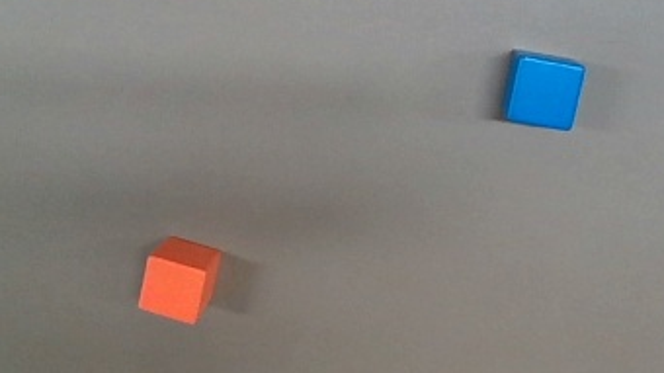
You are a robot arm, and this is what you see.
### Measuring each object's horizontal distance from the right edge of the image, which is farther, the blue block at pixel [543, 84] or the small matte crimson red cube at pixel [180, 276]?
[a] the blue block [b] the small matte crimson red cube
[b] the small matte crimson red cube

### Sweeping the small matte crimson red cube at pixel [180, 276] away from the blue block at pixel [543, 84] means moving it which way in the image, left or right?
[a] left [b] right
[a] left

